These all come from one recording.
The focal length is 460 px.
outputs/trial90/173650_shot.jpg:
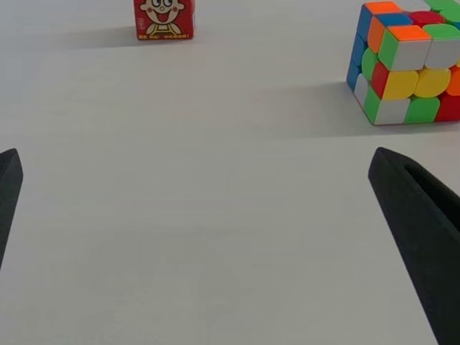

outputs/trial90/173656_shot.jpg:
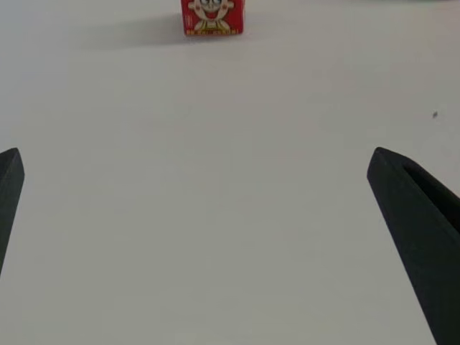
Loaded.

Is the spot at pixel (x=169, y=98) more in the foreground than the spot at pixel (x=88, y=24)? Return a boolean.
true
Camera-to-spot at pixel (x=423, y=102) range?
That's 33.3 cm.
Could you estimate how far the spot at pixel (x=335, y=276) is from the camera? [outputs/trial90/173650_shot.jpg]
Depth: 21.1 cm.
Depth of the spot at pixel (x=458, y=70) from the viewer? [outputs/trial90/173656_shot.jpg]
It's about 35.0 cm away.
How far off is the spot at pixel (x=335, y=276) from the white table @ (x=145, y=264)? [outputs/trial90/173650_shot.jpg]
Roughly 8.5 cm.
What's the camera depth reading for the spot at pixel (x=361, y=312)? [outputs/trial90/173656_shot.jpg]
Estimated at 24.5 cm.
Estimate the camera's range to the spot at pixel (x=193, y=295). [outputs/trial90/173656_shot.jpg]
Somewhere near 25.0 cm.
